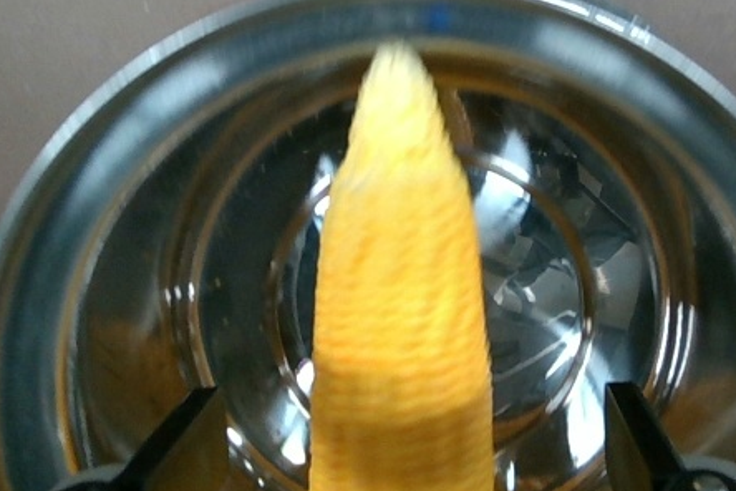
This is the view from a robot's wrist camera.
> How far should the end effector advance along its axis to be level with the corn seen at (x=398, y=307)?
Approximately 2.0cm
